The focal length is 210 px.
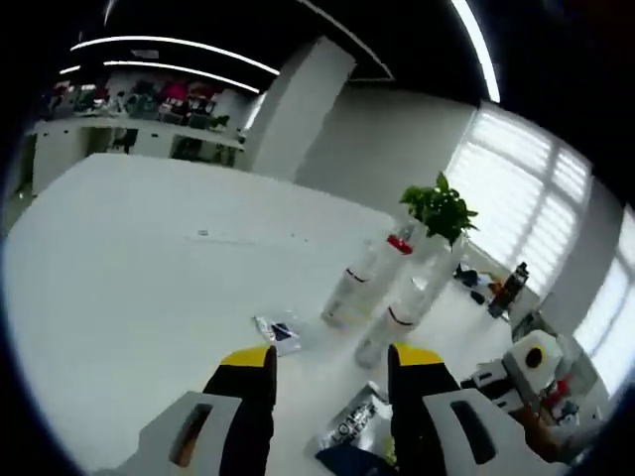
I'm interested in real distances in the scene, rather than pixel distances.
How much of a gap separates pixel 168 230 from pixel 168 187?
0.20 m

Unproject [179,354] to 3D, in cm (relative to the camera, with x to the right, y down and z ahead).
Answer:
(-12.3, 8.7, 12.6)

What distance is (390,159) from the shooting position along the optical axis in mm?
2381

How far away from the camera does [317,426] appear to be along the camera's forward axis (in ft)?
0.40

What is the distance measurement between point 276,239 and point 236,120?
4.61 metres

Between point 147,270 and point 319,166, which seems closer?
point 147,270

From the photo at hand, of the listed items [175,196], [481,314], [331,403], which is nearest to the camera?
[331,403]

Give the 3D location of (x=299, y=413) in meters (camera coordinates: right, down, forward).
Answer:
(-0.023, 0.132, 0.130)

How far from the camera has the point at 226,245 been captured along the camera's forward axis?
296 mm

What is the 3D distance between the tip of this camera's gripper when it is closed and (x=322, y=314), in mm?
135

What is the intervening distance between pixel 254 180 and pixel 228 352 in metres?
0.67

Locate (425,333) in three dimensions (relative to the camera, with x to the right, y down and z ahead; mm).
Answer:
(163, 141, 304)

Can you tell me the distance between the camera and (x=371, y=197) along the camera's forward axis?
8.474 feet

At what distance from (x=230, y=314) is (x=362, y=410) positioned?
0.16 m

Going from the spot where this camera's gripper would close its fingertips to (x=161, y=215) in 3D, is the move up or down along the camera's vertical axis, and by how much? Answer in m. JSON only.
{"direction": "up", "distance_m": 0.106}

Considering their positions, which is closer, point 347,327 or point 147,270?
point 147,270

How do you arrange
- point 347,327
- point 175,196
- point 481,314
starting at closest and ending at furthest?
point 347,327, point 175,196, point 481,314

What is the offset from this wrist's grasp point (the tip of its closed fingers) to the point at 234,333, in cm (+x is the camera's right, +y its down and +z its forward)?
(-8.6, 3.0, 5.1)

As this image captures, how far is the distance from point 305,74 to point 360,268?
8.937 ft

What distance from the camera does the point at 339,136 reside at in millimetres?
2850

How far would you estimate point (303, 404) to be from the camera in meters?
0.14

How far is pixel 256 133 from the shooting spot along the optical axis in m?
2.30

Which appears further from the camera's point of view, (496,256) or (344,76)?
(344,76)

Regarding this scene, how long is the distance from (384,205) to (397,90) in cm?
174.2

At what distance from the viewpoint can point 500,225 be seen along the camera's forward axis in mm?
1610

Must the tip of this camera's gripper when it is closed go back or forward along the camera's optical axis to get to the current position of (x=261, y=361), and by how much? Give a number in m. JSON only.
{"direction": "back", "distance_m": 0.040}

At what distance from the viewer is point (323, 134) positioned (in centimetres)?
304.6
